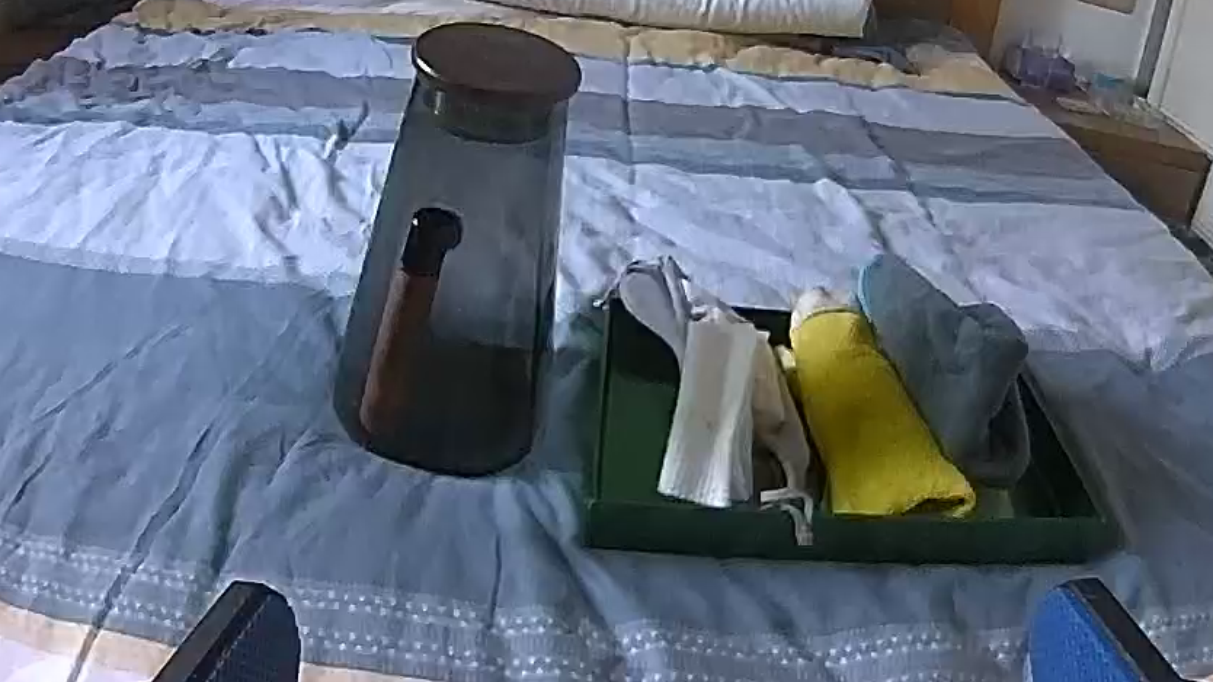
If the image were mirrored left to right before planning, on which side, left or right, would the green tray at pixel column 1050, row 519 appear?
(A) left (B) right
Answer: A
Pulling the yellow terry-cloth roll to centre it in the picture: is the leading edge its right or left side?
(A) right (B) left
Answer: B
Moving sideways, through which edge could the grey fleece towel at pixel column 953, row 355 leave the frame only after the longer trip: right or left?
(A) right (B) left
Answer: B
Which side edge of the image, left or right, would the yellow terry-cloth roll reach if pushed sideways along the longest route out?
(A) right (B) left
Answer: B
